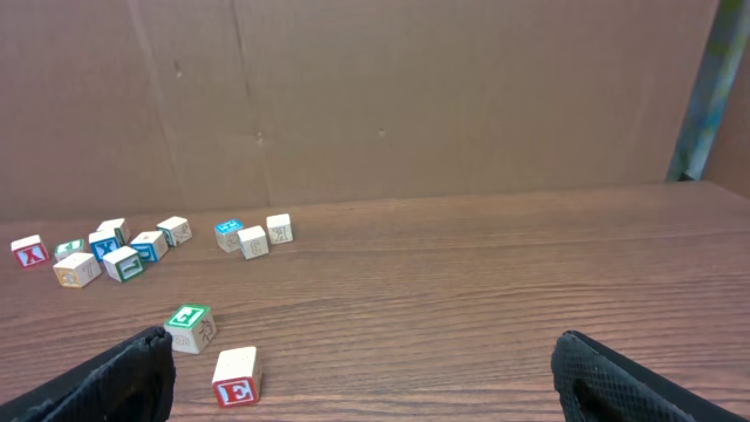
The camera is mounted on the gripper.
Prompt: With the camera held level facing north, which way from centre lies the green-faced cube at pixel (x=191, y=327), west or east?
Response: West

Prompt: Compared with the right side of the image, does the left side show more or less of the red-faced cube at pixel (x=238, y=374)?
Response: More

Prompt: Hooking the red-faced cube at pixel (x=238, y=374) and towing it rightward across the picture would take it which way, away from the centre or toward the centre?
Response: Toward the centre

